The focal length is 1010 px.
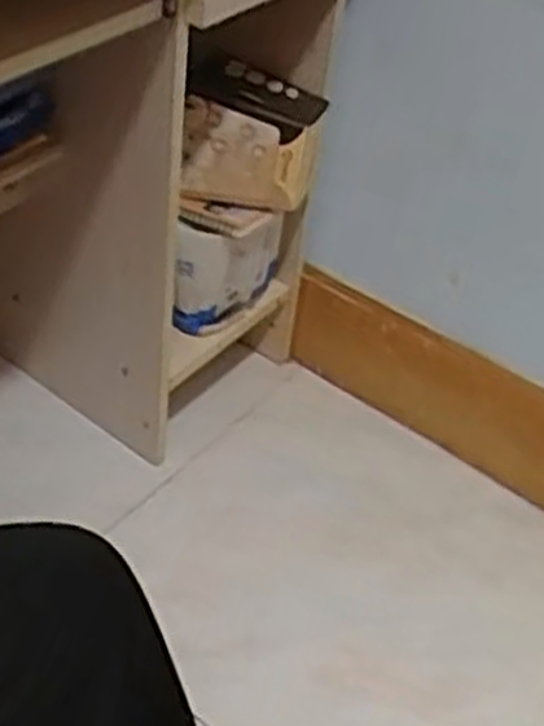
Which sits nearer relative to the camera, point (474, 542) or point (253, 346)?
point (474, 542)

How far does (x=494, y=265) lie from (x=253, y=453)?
37.8 centimetres

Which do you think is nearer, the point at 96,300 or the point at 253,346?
the point at 96,300

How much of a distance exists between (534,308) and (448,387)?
0.458 feet

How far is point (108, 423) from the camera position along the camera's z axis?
1.276 m

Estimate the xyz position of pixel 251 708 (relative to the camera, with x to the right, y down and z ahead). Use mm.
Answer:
(-22, 354, 1051)

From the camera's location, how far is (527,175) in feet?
3.755

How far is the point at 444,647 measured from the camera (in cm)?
112.8

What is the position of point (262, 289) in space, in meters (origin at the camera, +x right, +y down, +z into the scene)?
(-0.013, -0.094, 1.279)

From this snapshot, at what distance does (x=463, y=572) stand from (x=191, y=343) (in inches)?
16.32

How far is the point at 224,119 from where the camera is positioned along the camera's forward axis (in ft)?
3.514

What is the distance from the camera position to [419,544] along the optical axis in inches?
48.00

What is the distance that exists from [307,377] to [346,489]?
192 mm

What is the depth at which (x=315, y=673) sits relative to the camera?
1099 millimetres

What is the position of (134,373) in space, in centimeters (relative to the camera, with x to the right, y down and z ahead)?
(-16.5, 1.2, 119.5)

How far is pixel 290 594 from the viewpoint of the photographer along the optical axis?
1163mm

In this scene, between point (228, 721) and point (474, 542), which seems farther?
point (474, 542)

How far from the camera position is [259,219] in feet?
3.707

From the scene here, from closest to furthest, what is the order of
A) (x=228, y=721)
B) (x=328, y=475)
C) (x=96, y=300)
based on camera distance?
(x=228, y=721) < (x=96, y=300) < (x=328, y=475)

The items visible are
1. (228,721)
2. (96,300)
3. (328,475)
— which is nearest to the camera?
(228,721)

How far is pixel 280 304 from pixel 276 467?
0.216 meters

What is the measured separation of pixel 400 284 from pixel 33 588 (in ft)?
2.700

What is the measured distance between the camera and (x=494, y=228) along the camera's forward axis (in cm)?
121.7
